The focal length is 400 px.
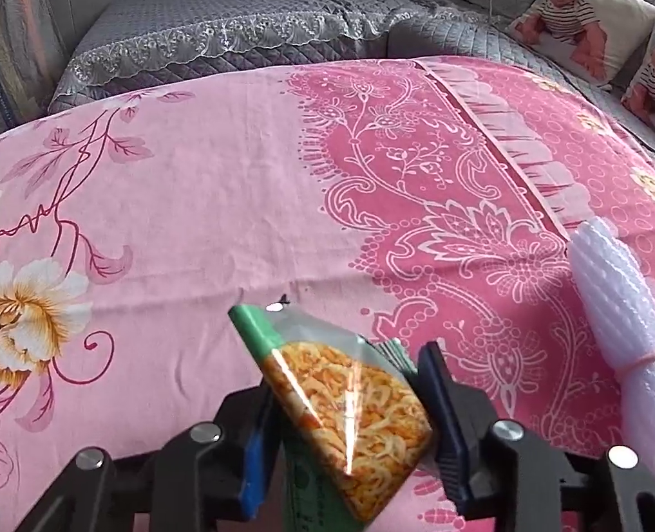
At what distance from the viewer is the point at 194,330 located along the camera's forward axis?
0.162m

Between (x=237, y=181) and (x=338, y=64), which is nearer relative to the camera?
(x=237, y=181)

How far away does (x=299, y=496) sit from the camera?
90mm

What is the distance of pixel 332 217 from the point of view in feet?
0.683

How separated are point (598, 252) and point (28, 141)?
0.413 m

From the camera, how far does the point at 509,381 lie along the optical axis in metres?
0.151

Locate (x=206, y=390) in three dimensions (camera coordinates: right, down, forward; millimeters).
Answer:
(-48, 48, 145)

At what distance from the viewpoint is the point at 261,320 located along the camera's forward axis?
99 millimetres

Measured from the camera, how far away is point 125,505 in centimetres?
6.6

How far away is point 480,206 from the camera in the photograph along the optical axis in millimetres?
216

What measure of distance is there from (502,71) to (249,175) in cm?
29.4

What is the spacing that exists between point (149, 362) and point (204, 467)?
0.303 feet

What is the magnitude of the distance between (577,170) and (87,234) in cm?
32.6

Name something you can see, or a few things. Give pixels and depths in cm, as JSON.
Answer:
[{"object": "green noodle packet", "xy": [348, 421], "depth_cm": 9.0}, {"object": "white foam netting", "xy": [641, 352], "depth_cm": 12.7}, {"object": "pink bedspread", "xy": [161, 209], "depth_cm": 20.6}]

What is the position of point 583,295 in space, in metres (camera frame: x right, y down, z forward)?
(0.122, 0.015, 0.160)

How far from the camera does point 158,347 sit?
15.5 cm

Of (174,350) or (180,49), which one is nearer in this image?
(174,350)
